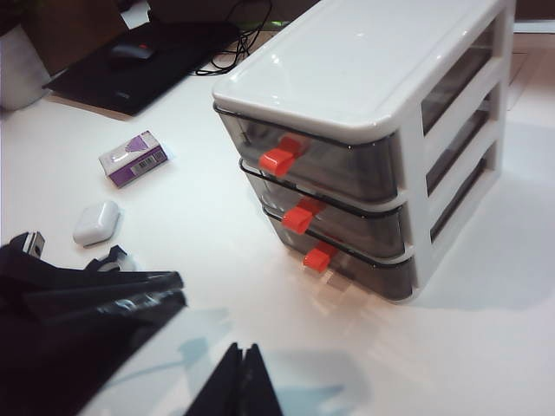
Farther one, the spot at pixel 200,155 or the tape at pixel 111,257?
the spot at pixel 200,155

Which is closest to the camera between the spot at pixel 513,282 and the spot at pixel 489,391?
the spot at pixel 489,391

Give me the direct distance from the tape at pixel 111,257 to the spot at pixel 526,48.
510 mm

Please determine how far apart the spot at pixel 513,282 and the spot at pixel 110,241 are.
385 mm

